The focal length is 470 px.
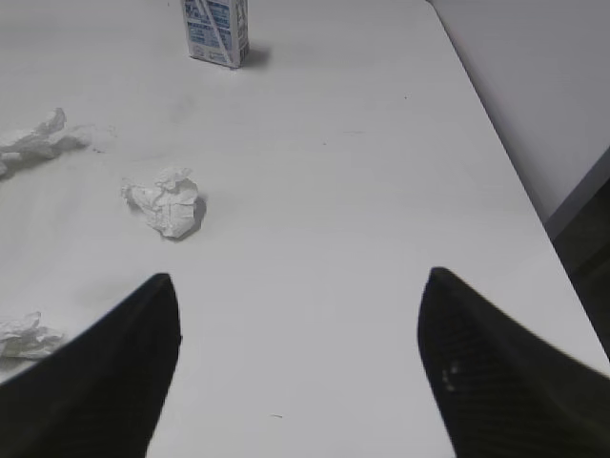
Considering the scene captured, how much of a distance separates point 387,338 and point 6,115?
416 millimetres

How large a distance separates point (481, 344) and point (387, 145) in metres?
0.40

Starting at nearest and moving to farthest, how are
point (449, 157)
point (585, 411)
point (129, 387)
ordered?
point (585, 411)
point (129, 387)
point (449, 157)

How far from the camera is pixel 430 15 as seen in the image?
0.62 m

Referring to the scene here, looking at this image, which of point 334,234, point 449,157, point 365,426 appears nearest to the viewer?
point 365,426

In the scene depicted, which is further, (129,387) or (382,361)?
(382,361)

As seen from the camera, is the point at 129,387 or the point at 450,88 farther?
the point at 450,88

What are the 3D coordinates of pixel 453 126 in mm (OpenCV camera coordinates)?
(153, -89, 493)

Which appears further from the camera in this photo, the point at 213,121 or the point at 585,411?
the point at 213,121

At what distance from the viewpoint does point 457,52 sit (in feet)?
1.98

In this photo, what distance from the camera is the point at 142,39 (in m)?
0.55

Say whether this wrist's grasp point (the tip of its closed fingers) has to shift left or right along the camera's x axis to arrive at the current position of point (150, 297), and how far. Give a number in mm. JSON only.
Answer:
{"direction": "left", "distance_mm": 33}

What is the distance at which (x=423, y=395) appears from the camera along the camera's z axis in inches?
12.76

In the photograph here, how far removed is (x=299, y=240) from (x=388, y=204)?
0.09 meters

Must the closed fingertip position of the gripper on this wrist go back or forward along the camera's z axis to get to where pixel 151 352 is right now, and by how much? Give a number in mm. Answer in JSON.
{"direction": "back", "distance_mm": 21}

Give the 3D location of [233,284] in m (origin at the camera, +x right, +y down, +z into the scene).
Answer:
(-0.058, 0.057, 0.366)

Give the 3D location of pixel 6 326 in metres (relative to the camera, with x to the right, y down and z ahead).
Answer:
(-0.200, 0.077, 0.314)

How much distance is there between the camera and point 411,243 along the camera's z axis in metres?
0.40

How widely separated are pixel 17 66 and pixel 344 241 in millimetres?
402

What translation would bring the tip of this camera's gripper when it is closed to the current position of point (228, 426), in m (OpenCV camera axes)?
(-0.050, 0.114, 0.184)

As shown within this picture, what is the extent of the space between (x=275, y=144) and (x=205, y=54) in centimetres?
14.7

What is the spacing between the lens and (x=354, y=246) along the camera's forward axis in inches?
15.50

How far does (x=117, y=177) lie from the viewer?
0.42m

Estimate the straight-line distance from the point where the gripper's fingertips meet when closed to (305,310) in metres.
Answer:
0.24

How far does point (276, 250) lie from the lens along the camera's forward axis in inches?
15.24

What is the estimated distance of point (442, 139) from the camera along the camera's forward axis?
1.570ft

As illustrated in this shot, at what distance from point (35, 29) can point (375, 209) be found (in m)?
0.45
